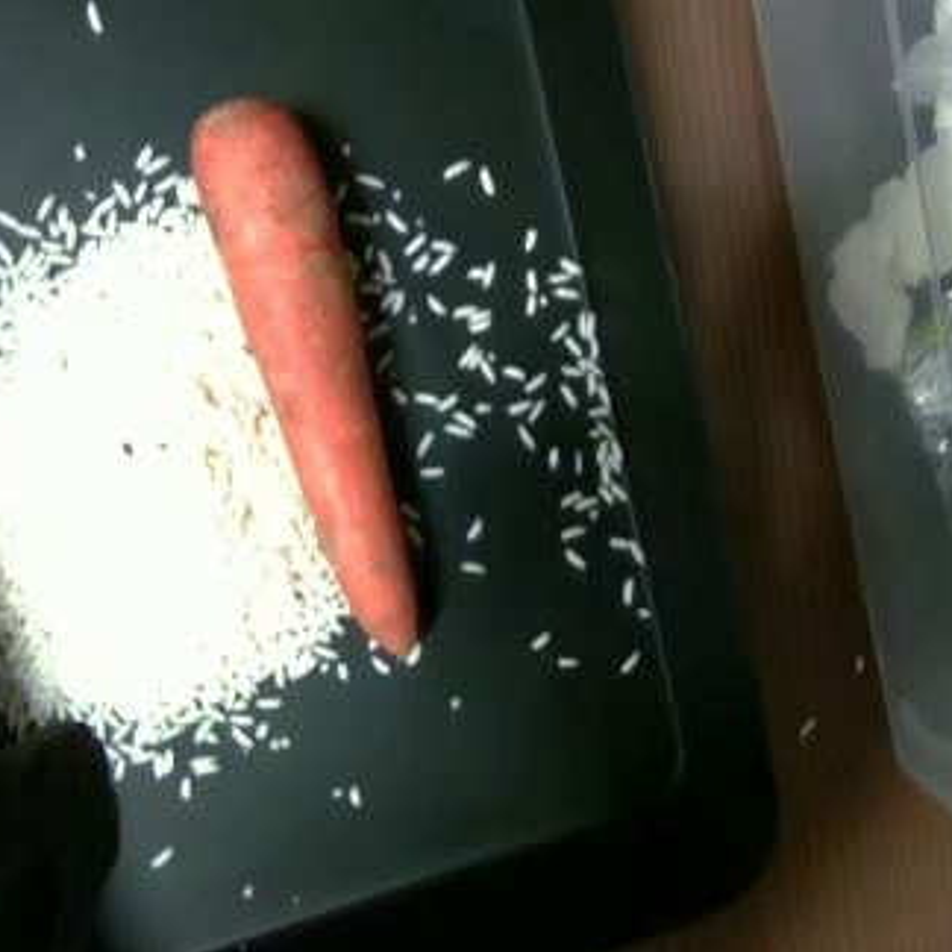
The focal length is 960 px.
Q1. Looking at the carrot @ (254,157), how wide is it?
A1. 2.3 centimetres, roughly.

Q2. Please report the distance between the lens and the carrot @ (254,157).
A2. About 21.5 centimetres.

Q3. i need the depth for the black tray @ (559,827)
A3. That's 26.7 centimetres.

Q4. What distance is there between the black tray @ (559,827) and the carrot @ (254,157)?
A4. Approximately 19.3 centimetres.

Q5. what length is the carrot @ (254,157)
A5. It comes to about 13.6 centimetres.

